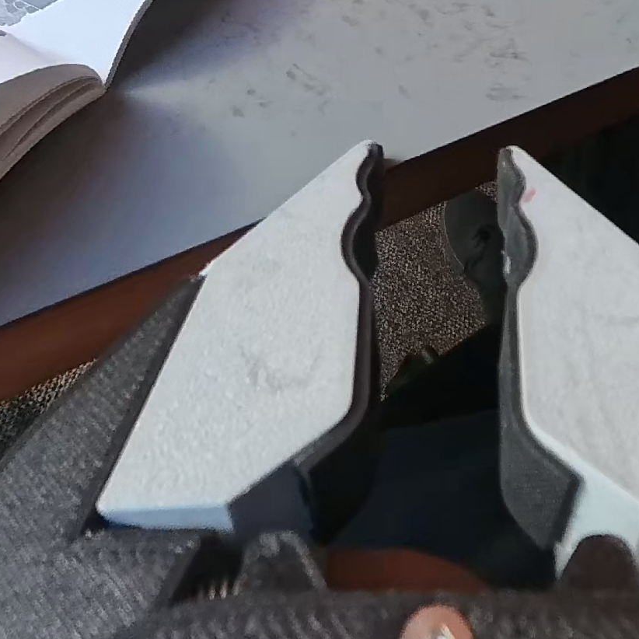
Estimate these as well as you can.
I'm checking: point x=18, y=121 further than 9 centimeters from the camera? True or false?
True.
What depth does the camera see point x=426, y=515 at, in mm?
201 millimeters.
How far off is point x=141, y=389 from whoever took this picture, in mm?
85 millimeters.
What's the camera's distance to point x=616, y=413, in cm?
7.1 centimeters.
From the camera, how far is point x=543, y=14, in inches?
6.8 inches.
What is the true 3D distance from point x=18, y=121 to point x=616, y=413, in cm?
12.9 centimeters.
